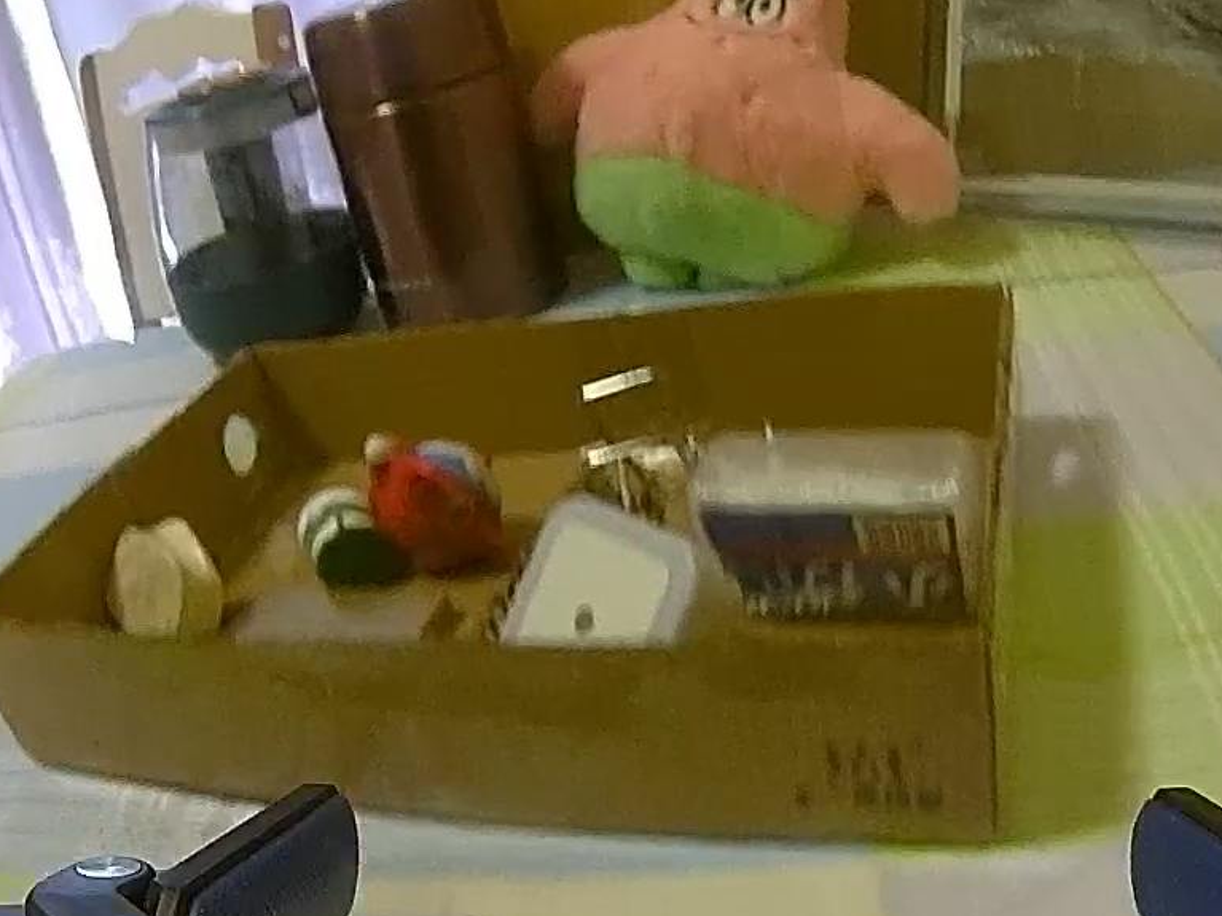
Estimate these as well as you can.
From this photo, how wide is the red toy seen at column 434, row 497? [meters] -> Around 0.047 meters.
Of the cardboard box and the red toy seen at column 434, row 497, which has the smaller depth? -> The cardboard box.
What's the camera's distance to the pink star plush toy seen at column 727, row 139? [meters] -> Around 0.558 meters.
